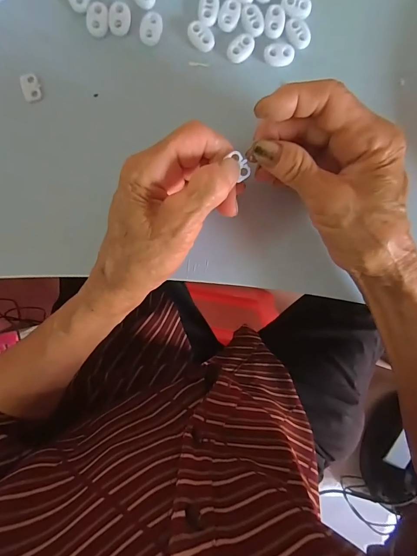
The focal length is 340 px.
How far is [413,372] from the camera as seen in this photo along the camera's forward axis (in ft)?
0.748

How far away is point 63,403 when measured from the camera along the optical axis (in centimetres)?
34.0

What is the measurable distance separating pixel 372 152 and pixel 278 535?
0.237 meters

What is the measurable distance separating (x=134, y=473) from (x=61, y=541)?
53 mm

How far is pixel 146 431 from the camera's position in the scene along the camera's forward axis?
0.275 m

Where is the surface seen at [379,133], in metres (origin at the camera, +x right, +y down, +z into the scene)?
(0.095, -0.080, 0.186)

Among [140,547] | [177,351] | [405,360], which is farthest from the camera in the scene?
[177,351]

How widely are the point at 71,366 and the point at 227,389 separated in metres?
0.147

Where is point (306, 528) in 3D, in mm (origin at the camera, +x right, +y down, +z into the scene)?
(64, 165, 220)

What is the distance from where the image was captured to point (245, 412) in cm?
32.8

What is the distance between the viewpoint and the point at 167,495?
0.656ft

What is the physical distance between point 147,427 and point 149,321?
158mm

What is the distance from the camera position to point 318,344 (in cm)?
46.2

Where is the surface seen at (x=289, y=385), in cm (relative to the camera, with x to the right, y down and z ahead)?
(10.3, 13.8, 42.9)

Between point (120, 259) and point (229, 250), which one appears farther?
point (229, 250)

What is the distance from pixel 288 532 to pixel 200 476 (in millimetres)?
65

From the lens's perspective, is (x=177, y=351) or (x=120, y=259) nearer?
(x=120, y=259)

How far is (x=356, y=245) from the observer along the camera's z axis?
0.195 meters

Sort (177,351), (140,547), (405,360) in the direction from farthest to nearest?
(177,351) > (405,360) > (140,547)

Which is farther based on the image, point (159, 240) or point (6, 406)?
point (6, 406)

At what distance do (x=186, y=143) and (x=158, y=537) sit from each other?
0.215 m

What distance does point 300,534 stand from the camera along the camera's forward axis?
0.213m

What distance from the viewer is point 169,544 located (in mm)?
169
